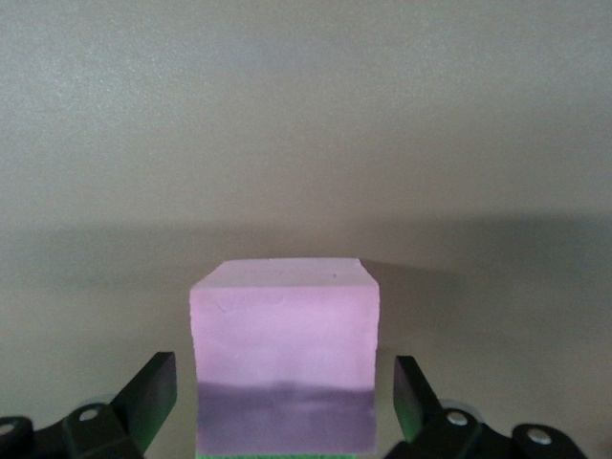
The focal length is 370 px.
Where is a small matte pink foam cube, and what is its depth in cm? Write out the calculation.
Location: (285, 327)
Edge pixels: (195, 357), (374, 355)
Apparent span = √((374 − 195)² + (357 − 355)²) = 179 px
Actual span ≈ 5.8 cm
Distance from the camera = focal length × actual span / apparent span = 370 × 5.8 / 179 = 12.0 cm
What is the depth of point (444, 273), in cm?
17.6
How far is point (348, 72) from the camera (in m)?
0.158
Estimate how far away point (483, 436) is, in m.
0.101
